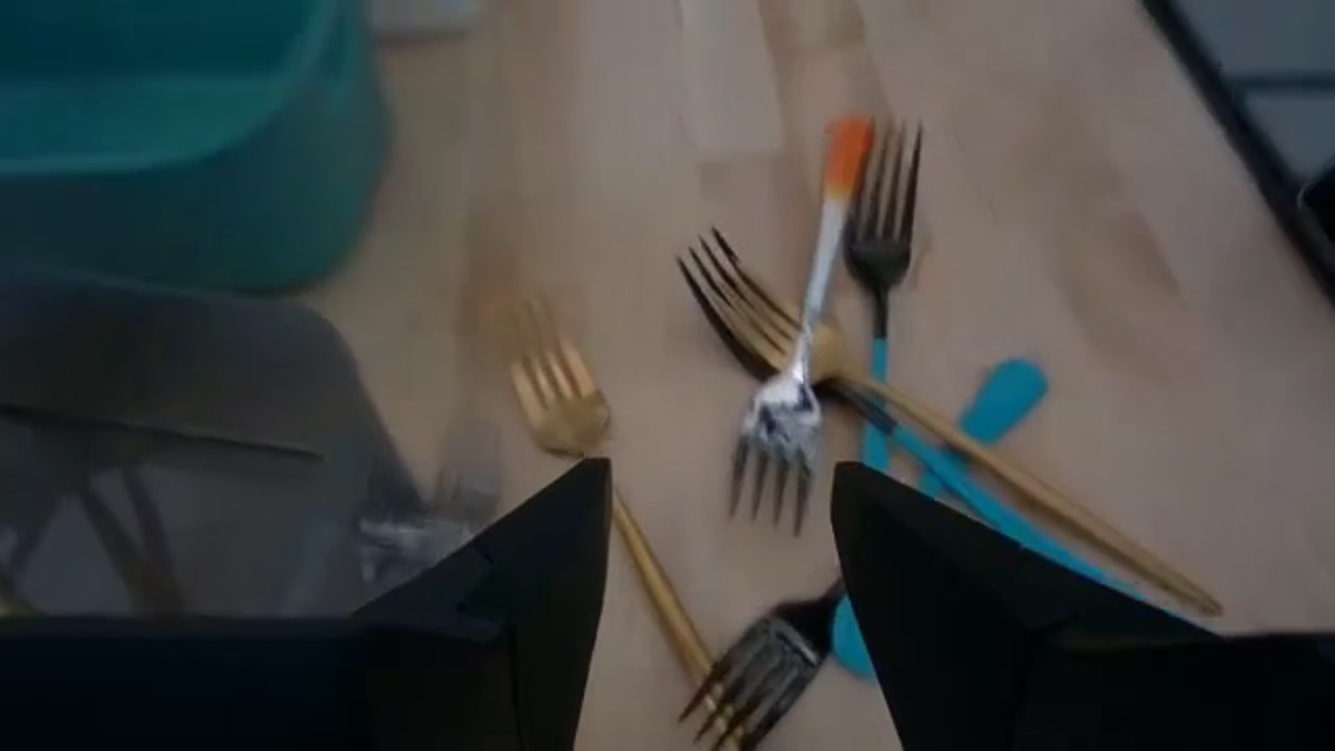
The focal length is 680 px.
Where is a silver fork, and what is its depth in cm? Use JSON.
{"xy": [781, 424], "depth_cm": 23.1}
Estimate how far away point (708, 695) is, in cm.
19.0
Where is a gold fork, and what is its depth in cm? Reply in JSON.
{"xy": [564, 403], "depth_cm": 23.6}
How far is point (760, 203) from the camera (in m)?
0.285
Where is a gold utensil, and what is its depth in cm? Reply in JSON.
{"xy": [747, 305], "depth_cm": 25.1}
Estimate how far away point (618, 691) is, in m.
0.191
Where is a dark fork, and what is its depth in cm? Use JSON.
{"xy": [762, 674], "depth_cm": 19.1}
